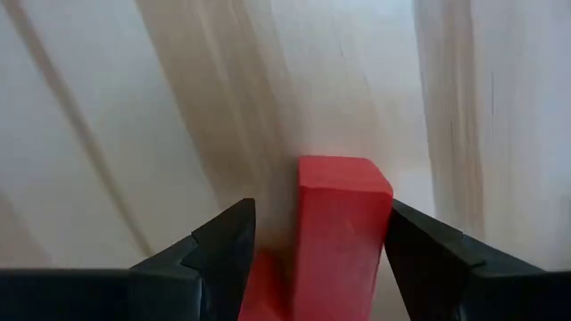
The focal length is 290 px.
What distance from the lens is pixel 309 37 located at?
97 millimetres

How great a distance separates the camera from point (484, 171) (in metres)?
0.115

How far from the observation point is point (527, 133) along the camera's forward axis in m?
0.109

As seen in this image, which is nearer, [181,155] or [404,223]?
[404,223]

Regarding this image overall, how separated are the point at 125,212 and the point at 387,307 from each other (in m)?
0.130

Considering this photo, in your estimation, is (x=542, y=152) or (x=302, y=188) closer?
(x=302, y=188)

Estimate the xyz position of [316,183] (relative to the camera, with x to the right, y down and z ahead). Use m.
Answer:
(0.008, 0.007, 0.088)

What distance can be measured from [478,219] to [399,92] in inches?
2.69

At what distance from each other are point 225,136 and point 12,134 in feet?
0.266

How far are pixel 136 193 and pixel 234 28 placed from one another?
7.6cm

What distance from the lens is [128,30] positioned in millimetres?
95

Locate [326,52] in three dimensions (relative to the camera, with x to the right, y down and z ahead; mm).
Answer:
(12, -37, 98)

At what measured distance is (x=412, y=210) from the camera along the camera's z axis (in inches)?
3.60

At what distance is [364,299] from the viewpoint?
99mm

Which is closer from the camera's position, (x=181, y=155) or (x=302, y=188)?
(x=302, y=188)

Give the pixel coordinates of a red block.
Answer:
(343, 224)

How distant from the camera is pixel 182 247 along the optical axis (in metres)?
0.067

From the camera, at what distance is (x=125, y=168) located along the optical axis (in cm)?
11.4
